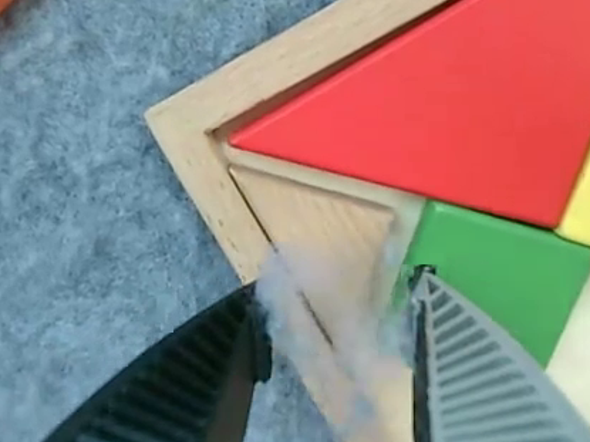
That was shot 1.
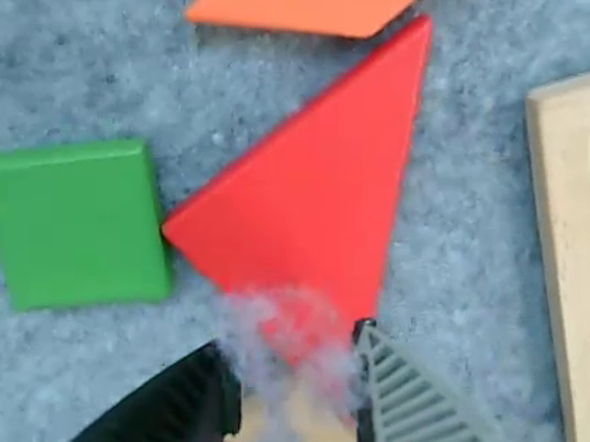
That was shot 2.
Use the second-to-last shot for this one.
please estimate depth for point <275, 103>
12.6 centimetres
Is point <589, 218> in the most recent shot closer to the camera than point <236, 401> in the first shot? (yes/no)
No
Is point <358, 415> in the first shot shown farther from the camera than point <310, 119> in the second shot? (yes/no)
Yes
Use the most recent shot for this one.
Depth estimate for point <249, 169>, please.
12.6 centimetres
